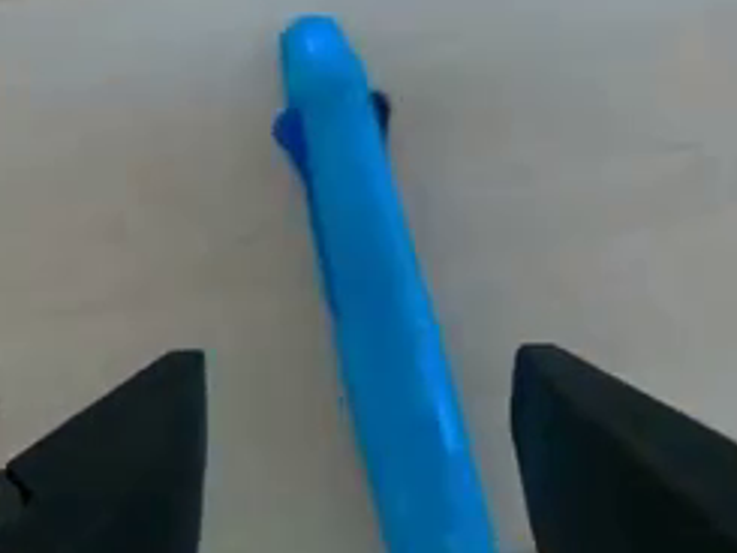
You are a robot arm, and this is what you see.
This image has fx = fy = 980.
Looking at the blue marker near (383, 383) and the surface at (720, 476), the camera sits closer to the surface at (720, 476).
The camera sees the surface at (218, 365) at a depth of 5.3 inches.
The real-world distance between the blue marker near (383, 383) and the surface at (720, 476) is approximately 2.1 inches.
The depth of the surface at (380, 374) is 4.9 inches.
